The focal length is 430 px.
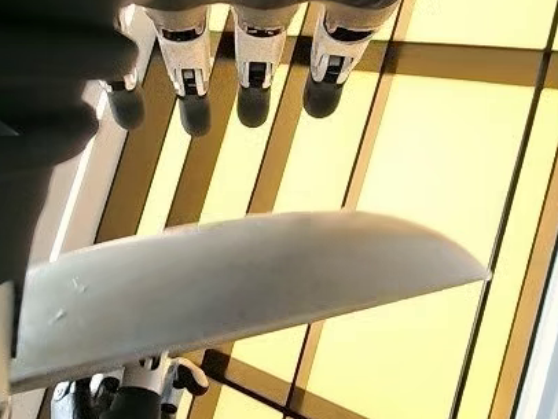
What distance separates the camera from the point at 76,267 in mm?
111

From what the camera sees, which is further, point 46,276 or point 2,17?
point 46,276

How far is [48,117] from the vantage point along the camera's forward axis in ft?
0.180

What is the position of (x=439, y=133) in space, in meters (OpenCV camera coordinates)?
(0.423, -0.202, 1.291)

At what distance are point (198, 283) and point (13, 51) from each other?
0.074 metres

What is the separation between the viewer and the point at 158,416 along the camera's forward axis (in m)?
0.216

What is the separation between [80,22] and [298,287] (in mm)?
84

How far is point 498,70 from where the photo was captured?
4.080 ft

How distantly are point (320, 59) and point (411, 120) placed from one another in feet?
4.109

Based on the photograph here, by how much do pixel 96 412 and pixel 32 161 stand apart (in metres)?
0.203

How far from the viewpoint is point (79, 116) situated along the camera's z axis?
2.33 inches

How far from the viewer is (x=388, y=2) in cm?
10.3

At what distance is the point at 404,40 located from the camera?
1336 millimetres

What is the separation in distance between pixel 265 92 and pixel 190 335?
98mm

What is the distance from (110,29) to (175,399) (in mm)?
256

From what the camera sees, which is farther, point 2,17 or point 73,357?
point 73,357

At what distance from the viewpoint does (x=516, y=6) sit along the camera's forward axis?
4.024 feet

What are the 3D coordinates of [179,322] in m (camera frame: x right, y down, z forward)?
(-0.025, 0.028, 0.104)

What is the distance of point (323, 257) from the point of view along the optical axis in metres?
0.125

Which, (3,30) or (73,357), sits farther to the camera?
(73,357)

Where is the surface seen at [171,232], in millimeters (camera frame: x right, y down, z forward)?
(-33, 7, 128)
